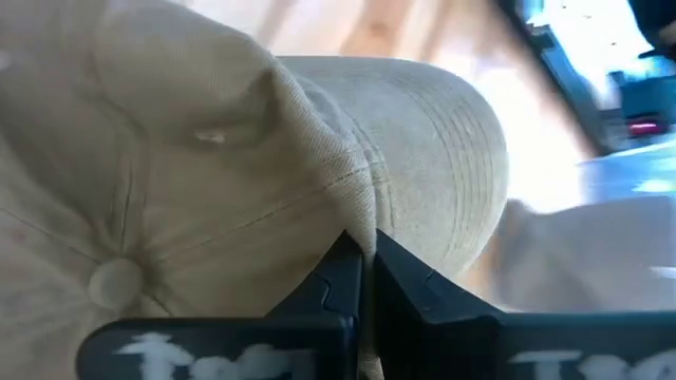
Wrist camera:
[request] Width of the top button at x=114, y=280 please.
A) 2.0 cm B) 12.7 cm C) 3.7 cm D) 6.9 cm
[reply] A
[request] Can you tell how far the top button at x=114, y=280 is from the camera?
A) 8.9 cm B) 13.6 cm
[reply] B
